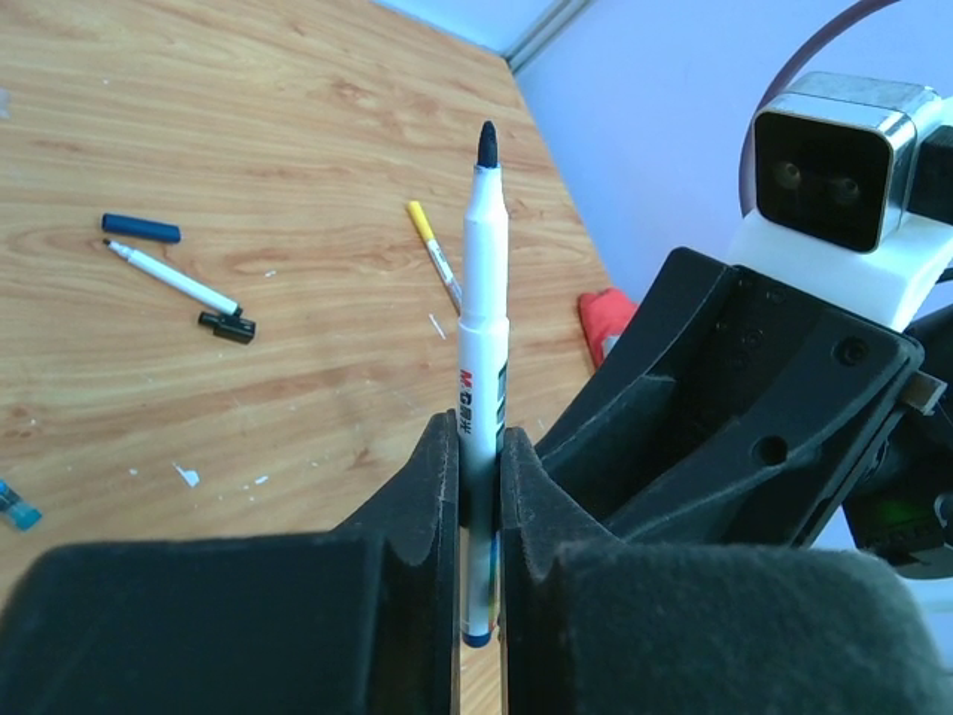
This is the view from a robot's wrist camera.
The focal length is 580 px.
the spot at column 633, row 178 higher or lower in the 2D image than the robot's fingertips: higher
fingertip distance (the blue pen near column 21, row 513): 243 millimetres
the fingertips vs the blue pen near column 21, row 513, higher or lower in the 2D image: higher
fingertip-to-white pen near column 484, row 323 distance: 50 millimetres
